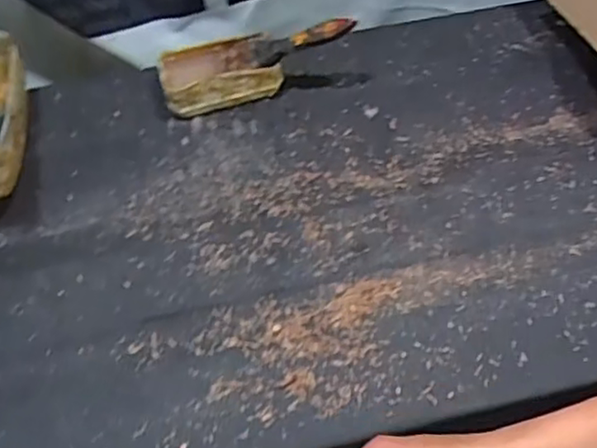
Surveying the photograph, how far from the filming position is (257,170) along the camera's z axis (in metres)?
0.69

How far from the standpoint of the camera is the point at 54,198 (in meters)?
0.68

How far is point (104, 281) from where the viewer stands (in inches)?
23.56

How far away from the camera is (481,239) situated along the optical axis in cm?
61.3

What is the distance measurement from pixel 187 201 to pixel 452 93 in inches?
12.39

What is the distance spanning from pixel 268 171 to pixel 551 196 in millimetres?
285

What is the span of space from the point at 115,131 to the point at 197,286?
21.7 centimetres

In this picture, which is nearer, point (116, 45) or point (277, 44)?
point (277, 44)

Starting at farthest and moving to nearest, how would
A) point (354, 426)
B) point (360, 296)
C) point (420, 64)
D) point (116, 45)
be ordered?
point (116, 45)
point (420, 64)
point (360, 296)
point (354, 426)

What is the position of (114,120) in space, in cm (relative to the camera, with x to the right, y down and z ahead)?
(-19.6, -11.0, 70.4)

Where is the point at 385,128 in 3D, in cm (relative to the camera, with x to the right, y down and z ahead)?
(9.5, -10.4, 71.6)

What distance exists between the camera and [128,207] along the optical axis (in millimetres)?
680

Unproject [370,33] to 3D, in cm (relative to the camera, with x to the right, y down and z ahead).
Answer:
(8.3, -22.0, 76.2)

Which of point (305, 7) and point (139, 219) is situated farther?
point (305, 7)

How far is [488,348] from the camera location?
1.799 ft

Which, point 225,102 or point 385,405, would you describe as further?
point 225,102

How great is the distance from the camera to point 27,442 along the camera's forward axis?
520mm

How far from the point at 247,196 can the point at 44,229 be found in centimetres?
20.9

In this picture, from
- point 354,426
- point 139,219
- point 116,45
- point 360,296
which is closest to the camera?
point 354,426

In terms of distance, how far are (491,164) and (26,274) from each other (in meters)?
0.47

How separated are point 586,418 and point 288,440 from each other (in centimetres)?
22.8

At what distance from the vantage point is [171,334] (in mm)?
574

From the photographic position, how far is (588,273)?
58.7 centimetres
